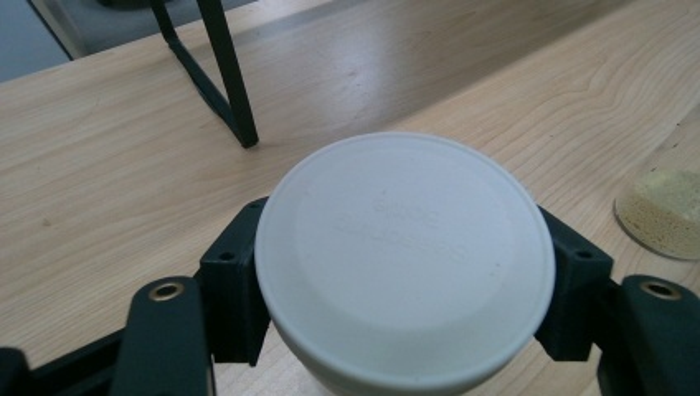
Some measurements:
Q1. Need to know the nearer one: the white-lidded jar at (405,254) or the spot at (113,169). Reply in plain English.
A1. The white-lidded jar at (405,254), I think.

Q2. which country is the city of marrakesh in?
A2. marrakesh is in morocco.

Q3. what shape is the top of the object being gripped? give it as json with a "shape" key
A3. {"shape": "round"}

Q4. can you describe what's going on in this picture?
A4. a black gripper is holding something with a pale, smooth top over a light wood-grain surface. there's a thin dark frame or leg standing near the top left, and a clear container with something yellowish and grainy in it at the right edge.

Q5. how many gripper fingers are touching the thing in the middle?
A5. two fingers

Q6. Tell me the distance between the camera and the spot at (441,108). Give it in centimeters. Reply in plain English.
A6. I'd say 42.5 centimetres.

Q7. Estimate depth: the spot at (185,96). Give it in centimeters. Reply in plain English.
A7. The depth is 44.1 centimetres.

